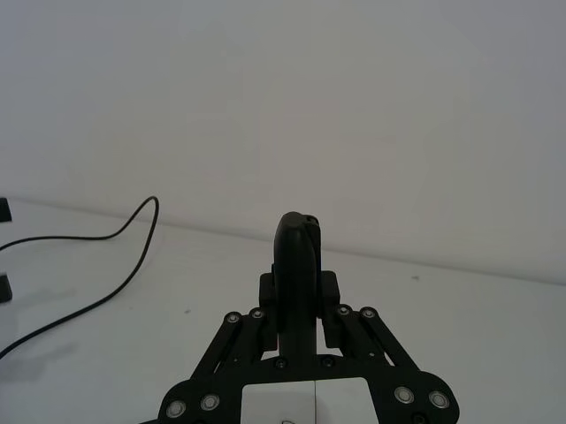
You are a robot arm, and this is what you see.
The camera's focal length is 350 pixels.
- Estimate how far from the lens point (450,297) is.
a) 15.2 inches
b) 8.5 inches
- a) 15.2 inches
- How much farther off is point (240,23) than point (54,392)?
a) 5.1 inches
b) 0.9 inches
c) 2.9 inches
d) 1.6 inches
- a) 5.1 inches
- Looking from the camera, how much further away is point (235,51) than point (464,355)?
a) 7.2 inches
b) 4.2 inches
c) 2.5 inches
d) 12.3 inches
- b) 4.2 inches
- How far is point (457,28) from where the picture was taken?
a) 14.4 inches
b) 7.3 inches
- a) 14.4 inches
